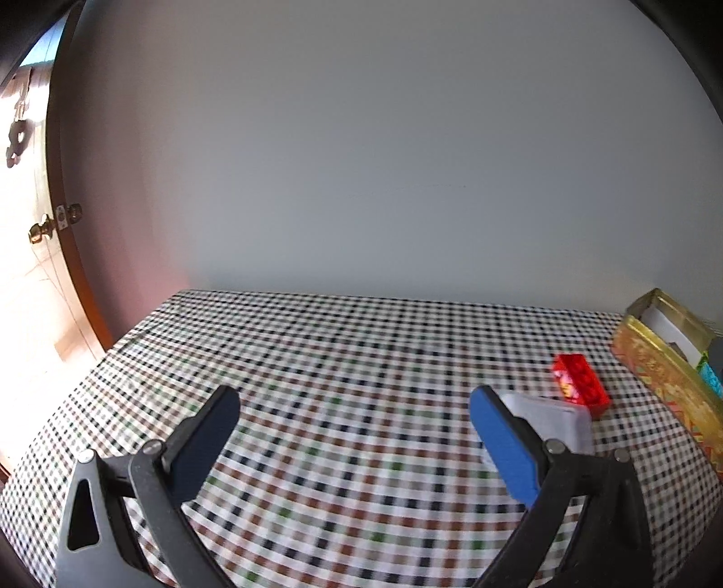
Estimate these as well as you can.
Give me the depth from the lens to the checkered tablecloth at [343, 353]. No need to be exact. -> 35 cm.
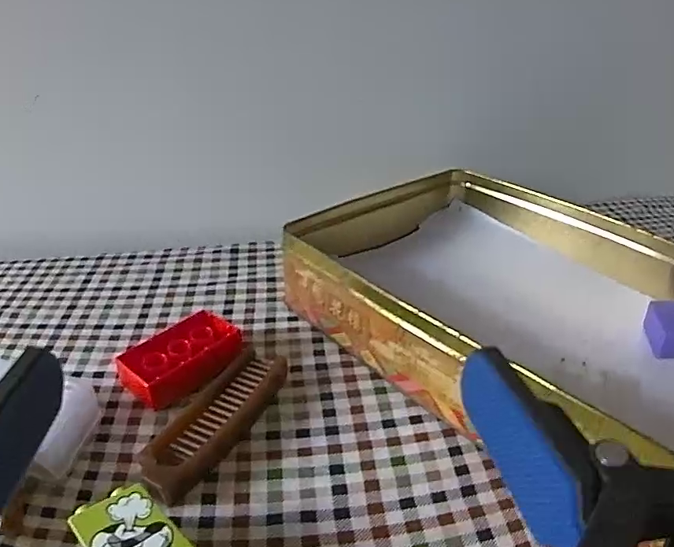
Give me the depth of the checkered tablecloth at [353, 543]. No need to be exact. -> 17 cm.
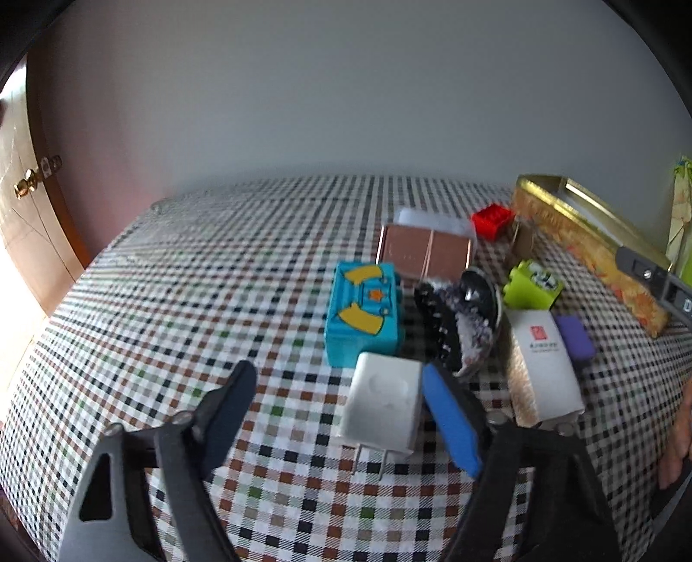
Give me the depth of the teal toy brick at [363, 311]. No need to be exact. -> 14 cm.
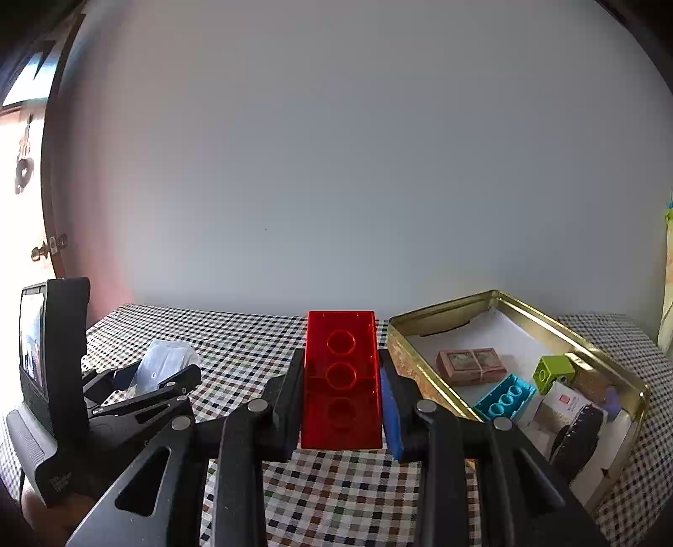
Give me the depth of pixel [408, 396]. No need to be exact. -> 8 cm.
